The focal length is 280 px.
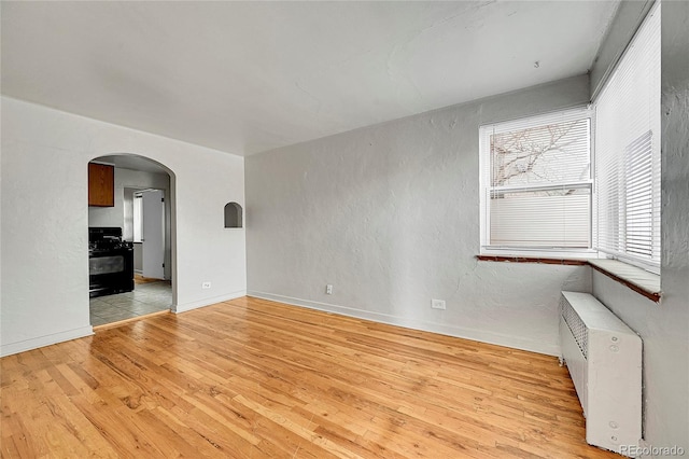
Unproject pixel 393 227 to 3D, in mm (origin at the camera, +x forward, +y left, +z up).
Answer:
(3445, -601, 20)

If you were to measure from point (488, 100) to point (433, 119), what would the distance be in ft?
1.83

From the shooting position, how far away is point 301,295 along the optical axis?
14.2 ft

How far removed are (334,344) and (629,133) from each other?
2876 millimetres

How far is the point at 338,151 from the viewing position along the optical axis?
154 inches

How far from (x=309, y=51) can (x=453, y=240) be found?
2.26m

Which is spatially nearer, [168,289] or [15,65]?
[15,65]

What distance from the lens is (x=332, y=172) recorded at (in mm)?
3979

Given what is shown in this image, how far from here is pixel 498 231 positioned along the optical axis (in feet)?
9.53

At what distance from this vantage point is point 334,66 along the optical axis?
2.28m

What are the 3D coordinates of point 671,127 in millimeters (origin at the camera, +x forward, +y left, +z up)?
(1177, -1368, 426)

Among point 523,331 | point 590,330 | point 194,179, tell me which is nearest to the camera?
point 590,330

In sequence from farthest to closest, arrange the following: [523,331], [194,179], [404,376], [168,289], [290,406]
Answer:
1. [168,289]
2. [194,179]
3. [523,331]
4. [404,376]
5. [290,406]

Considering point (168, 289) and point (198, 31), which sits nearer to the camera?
point (198, 31)

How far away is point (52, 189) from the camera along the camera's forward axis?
299cm

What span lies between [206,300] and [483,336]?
389 cm

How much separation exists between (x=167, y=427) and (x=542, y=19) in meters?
3.43

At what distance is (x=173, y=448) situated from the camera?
1533mm

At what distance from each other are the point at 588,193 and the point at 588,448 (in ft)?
6.52

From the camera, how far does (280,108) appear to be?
3051 mm

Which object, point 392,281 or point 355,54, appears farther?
point 392,281

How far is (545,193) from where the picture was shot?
8.80 feet

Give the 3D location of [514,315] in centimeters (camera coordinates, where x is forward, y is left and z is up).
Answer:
(273, -165, -83)
